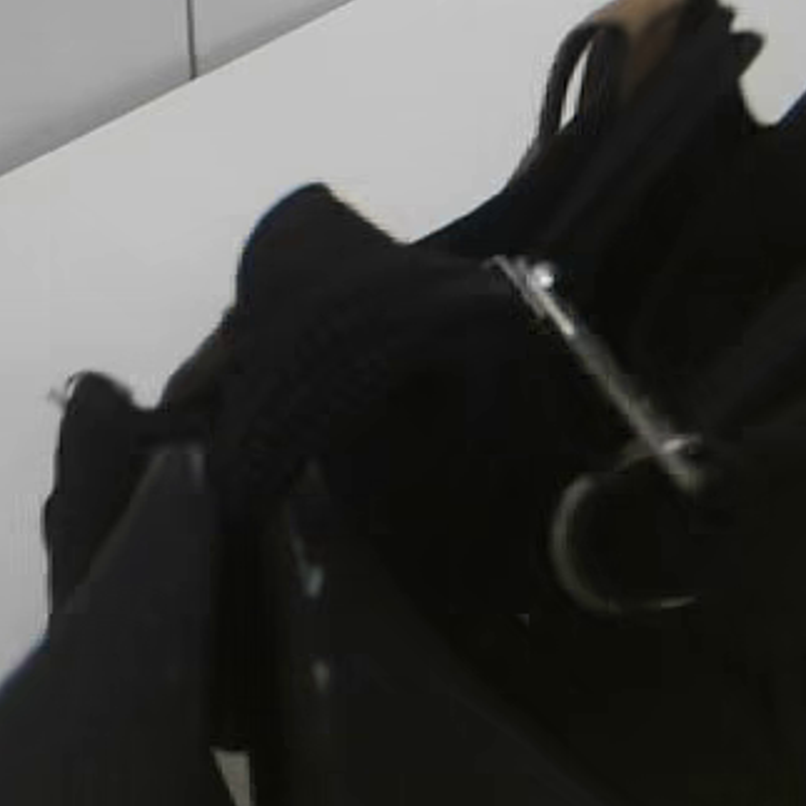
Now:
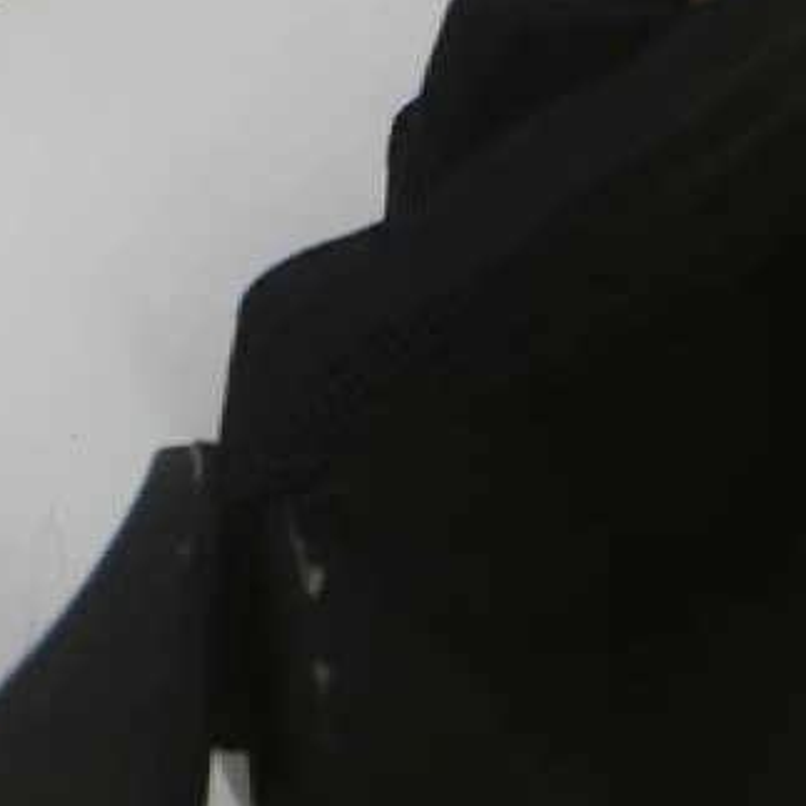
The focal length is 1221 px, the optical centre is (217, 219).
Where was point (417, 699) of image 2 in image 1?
on the gripper
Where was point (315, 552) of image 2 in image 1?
on the gripper
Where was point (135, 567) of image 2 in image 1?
on the gripper
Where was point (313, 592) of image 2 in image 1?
on the gripper
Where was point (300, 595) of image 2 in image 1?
on the gripper
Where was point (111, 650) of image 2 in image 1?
on the gripper
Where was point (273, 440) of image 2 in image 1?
on the gripper
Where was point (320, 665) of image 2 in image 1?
on the gripper
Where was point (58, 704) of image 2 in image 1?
on the gripper
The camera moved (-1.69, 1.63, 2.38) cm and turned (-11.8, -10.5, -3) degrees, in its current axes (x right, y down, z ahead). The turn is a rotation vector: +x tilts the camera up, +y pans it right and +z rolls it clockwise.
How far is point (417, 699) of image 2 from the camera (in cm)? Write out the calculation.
Match in image 1: it moves with the camera, so can't triangulate
Estimated depth: about 7.7 cm
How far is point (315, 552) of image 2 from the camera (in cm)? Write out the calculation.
Match in image 1: it moves with the camera, so can't triangulate
Estimated depth: about 9.5 cm
